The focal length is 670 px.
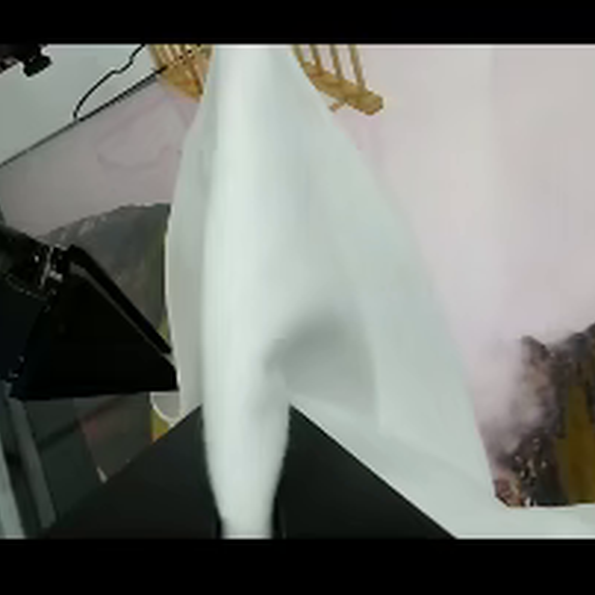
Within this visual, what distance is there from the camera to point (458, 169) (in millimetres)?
683

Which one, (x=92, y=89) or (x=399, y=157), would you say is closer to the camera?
(x=399, y=157)

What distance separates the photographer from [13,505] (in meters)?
0.529

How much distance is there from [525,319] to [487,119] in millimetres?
282

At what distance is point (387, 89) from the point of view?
0.827m

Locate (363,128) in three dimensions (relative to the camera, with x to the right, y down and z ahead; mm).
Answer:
(74, -191, 782)

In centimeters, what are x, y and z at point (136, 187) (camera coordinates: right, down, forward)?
(-19.8, -13.7, 82.8)

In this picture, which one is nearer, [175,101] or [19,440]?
[19,440]

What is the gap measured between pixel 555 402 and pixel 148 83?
2.587 feet

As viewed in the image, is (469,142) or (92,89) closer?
(469,142)

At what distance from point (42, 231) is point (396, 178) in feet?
1.417

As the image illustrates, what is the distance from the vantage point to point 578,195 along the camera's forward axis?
2.008 feet

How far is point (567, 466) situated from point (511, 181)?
300 mm

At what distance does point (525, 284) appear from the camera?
0.557m

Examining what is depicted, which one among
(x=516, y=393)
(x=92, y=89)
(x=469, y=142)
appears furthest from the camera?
(x=92, y=89)

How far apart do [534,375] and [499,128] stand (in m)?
0.315

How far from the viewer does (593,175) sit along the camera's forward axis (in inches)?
24.60

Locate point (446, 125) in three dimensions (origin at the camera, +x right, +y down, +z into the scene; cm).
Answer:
(15.6, -18.2, 74.1)

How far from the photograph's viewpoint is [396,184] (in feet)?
2.277

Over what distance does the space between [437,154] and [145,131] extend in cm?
41.9

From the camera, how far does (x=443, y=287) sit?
578 millimetres

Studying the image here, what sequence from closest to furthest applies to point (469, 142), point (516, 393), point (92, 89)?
point (516, 393)
point (469, 142)
point (92, 89)

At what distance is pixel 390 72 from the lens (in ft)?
2.797
